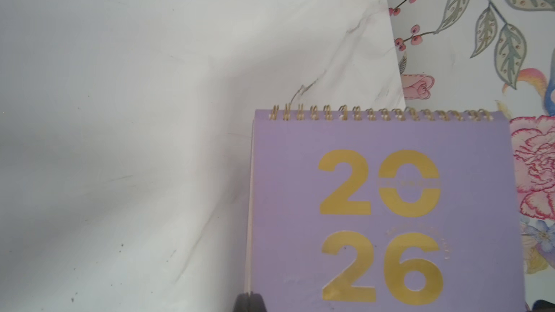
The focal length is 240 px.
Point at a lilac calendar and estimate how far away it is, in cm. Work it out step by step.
Location: (387, 254)
Edge pixels: (251, 232), (519, 238)
Apparent size = √((519 - 251)² + (238 - 232)²) = 268 px
Physical size ≈ 14.6 cm
Depth = focal length · physical size / apparent size = 240 · 14.6 / 268 = 13.1 cm
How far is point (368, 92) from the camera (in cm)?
33.7
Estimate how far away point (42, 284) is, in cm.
10.8
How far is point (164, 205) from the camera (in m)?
0.145
